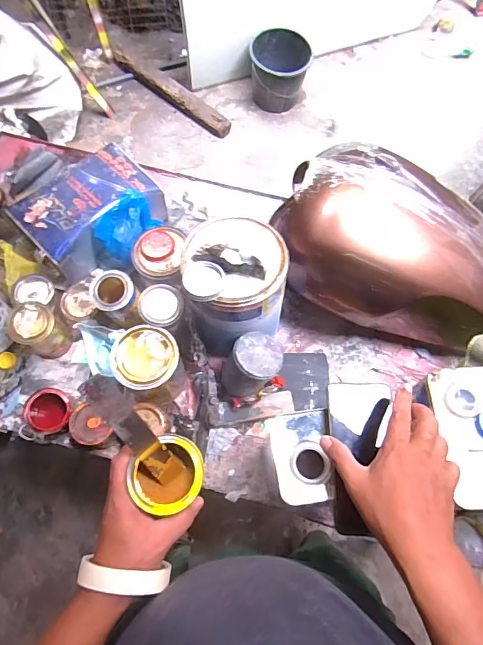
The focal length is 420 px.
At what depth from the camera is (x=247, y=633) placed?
0.293 metres

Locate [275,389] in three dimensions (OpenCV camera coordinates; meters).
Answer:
(0.062, 0.120, 0.750)

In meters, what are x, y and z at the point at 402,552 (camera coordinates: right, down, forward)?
(0.142, 0.202, 0.367)

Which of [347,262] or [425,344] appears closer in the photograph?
[347,262]

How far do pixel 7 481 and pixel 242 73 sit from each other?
80.00 inches

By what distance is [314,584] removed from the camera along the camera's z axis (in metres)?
0.368

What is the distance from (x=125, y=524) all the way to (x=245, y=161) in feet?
5.620

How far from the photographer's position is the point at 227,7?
1858 millimetres

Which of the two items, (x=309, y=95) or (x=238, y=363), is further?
(x=309, y=95)

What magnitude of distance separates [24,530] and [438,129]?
7.786 feet

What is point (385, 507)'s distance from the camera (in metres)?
0.389

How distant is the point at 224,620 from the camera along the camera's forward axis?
30.9 centimetres

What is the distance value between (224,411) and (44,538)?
1.003 m

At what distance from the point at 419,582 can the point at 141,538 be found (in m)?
0.248

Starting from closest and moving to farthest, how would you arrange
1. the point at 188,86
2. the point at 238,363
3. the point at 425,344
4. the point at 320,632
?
the point at 320,632
the point at 238,363
the point at 425,344
the point at 188,86

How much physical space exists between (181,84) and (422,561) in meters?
2.147

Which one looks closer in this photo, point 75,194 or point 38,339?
point 38,339

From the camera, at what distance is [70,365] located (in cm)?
76.9

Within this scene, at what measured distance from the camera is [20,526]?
1334 mm

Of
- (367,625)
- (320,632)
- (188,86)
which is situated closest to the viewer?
(320,632)

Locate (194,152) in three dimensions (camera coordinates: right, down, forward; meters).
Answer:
(-0.210, -0.758, 1.862)

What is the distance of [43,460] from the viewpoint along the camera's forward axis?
136.3cm

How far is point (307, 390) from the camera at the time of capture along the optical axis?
0.763 metres
